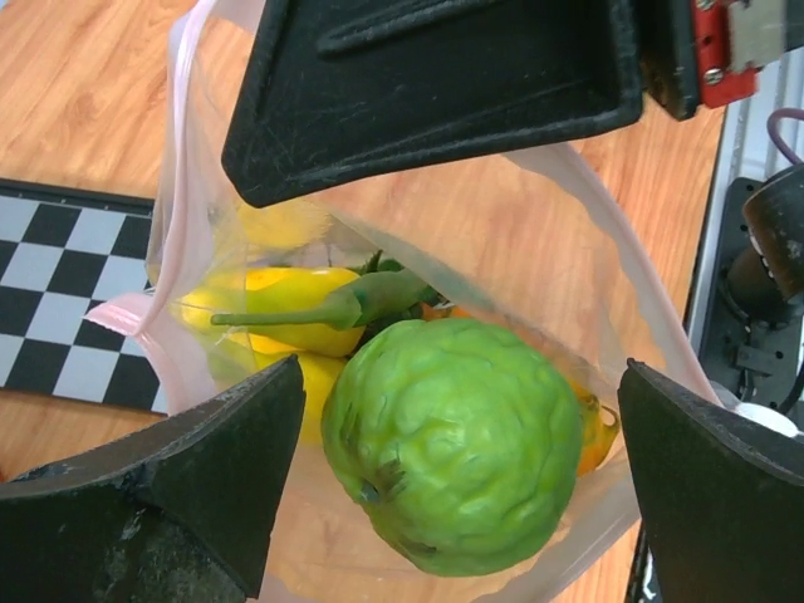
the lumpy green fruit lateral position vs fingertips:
0.2 cm to the left
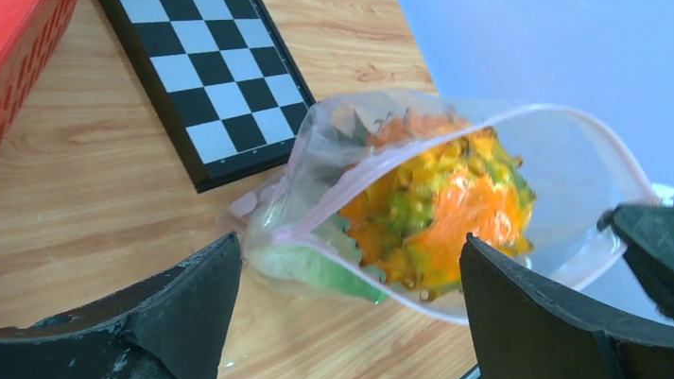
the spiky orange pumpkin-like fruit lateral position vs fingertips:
4.7 cm to the right
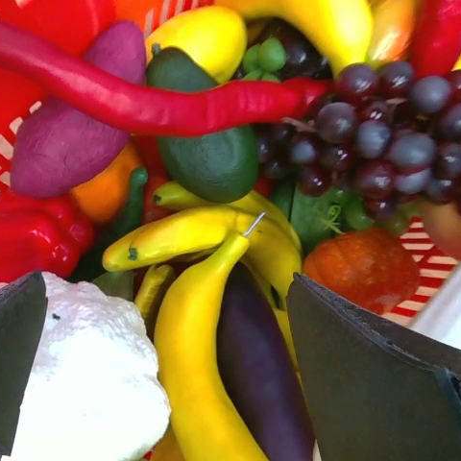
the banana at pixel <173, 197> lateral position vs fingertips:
0.3 cm to the right
